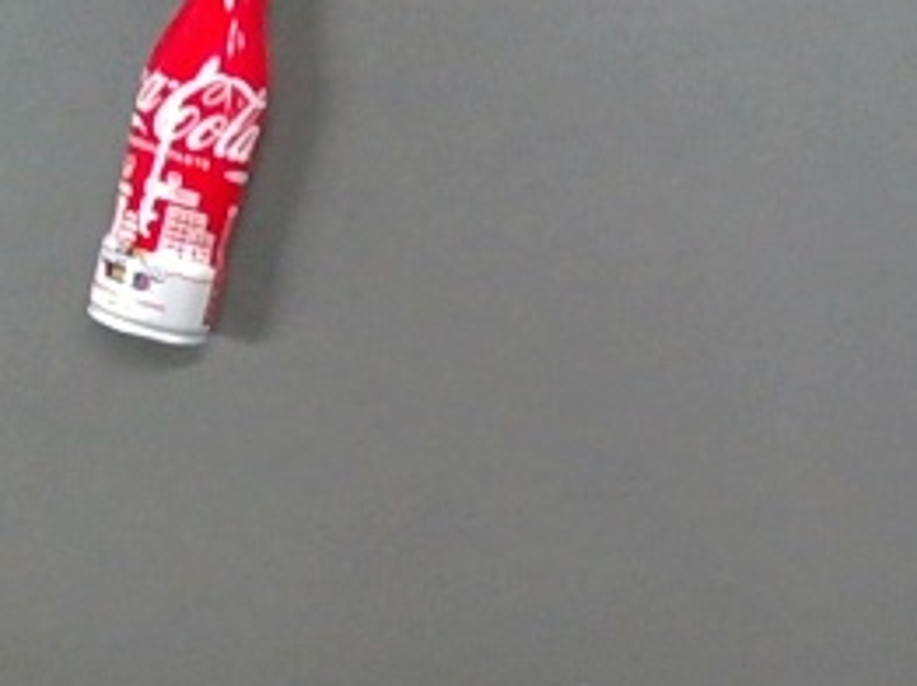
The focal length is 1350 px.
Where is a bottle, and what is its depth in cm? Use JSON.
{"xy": [183, 127], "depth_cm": 55.7}
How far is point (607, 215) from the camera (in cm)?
61.8
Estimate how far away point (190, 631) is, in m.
0.666
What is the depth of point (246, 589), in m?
0.661
